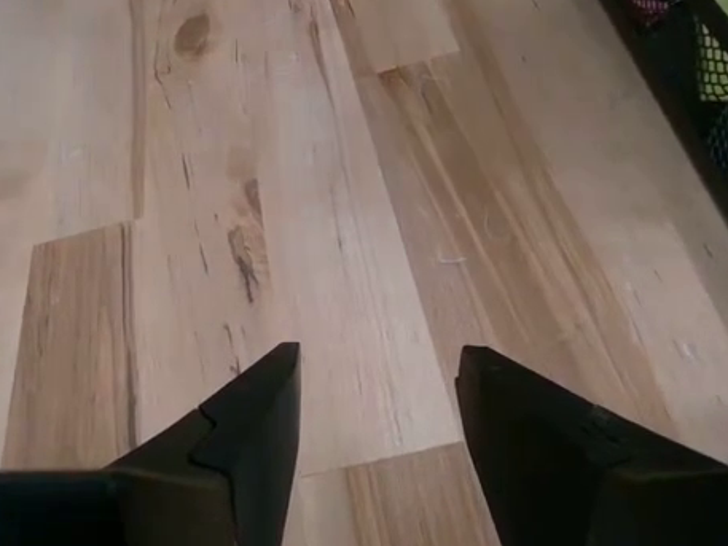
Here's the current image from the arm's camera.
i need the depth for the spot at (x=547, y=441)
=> Depth: 7.1 cm.
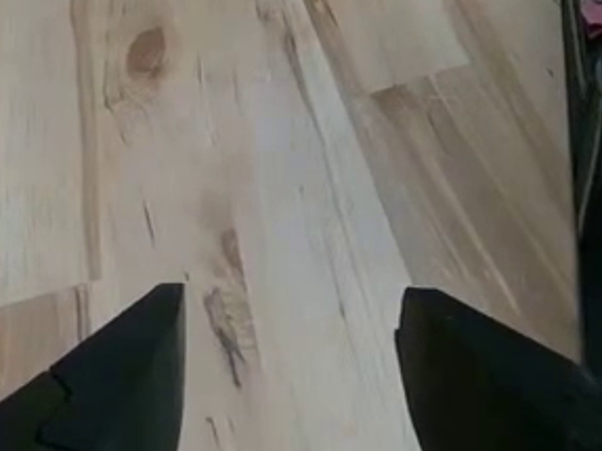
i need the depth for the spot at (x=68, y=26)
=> Depth: 29.0 cm.
